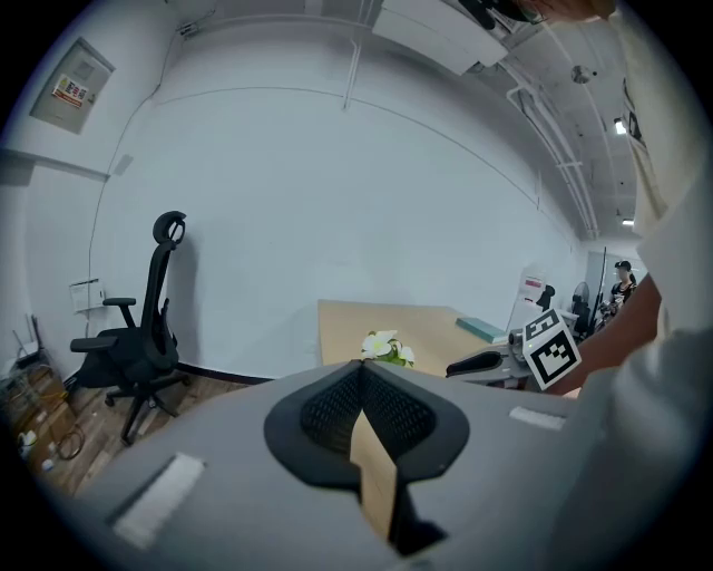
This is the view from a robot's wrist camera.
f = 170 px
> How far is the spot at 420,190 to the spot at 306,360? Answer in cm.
139.8 centimetres
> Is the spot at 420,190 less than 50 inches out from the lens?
yes
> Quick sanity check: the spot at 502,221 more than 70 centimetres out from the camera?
yes
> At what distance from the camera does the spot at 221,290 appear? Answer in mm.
846 millimetres
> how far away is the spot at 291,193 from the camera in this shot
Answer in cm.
84.4 centimetres
